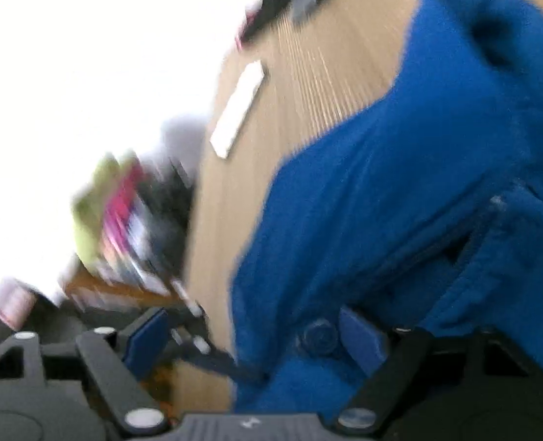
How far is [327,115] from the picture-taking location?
1.149 ft

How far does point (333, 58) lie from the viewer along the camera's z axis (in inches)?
15.70

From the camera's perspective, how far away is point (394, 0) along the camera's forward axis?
324 millimetres

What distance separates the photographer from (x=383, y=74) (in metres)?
0.291

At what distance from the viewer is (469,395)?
2.29 inches

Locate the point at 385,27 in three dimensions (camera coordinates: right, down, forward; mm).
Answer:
(115, -196, 318)

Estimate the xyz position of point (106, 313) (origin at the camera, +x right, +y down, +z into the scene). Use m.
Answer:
(-0.137, 0.075, 0.274)

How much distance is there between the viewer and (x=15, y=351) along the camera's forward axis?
0.073m

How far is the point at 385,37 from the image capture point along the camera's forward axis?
12.29 inches

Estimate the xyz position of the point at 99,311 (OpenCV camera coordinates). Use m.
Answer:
(-0.146, 0.075, 0.277)

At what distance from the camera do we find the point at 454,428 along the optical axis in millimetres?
51

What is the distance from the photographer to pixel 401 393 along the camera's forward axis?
6.6 cm

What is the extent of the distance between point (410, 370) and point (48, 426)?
76 millimetres
